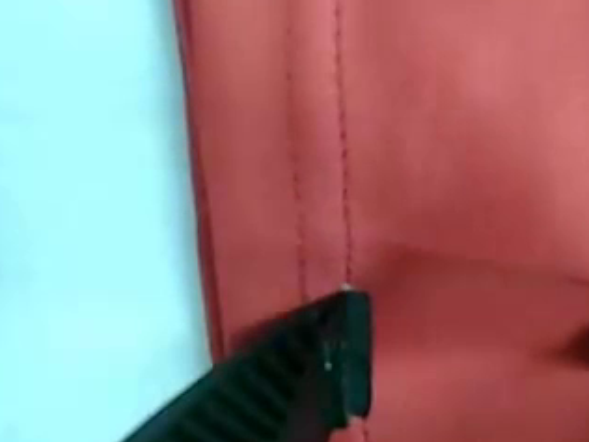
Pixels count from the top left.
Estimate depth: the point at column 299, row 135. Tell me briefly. The camera sees the point at column 299, row 135 at a depth of 11.1 cm.
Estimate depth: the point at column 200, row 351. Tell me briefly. The camera sees the point at column 200, row 351 at a depth of 12.7 cm.
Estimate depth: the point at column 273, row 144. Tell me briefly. The camera sees the point at column 273, row 144 at a depth of 11.2 cm.
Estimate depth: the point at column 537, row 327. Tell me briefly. The camera sees the point at column 537, row 327 at a depth of 12.0 cm.
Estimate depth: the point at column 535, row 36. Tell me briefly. The camera sees the point at column 535, row 36 at a depth of 10.4 cm.
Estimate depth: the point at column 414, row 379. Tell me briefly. The camera sees the point at column 414, row 379 at a depth of 12.6 cm.
